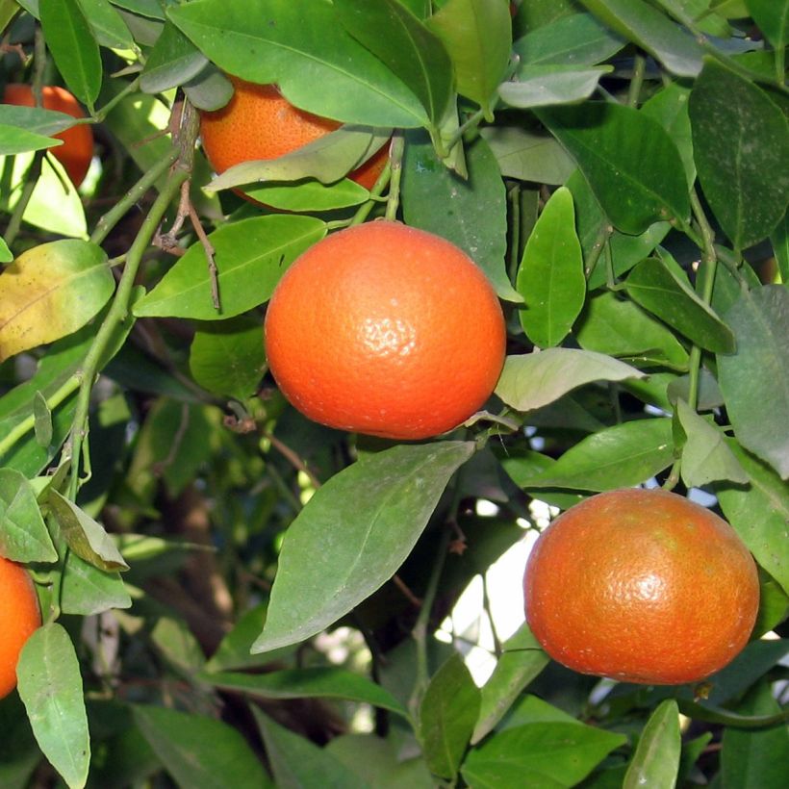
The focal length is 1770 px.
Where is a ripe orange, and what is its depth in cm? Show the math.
Position in the image: (385, 333)
Edge pixels: (266, 316), (502, 350)
Apparent size = √((502 − 266)² + (350 − 316)²) = 238 px
True size ≈ 6.5 cm
Distance = focal length × true size ÷ apparent size = 1770 × 6.5 ÷ 238 = 48.3 cm
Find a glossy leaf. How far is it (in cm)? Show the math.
Position in the image: (354, 536)
Edge pixels: (254, 649), (443, 442)
Apparent size = √((443 − 254)² + (649 − 442)²) = 280 px
True size ≈ 8.1 cm
Distance = focal length × true size ÷ apparent size = 1770 × 8.1 ÷ 280 = 51.2 cm
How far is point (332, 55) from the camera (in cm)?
50.0
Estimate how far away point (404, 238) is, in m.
0.486
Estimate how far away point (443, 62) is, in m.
0.479
